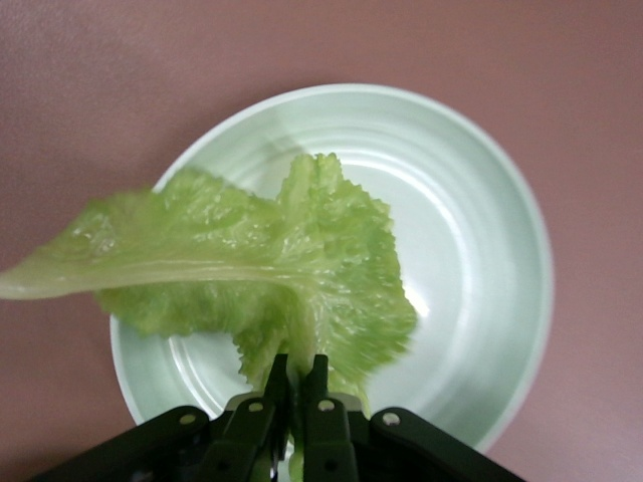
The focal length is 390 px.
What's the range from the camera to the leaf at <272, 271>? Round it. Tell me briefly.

Looks like 6 inches.

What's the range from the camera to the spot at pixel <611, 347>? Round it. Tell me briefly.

Looks like 9 inches.

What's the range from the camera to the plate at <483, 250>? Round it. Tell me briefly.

Looks like 8 inches.

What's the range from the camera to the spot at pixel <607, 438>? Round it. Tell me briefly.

Looks like 10 inches.

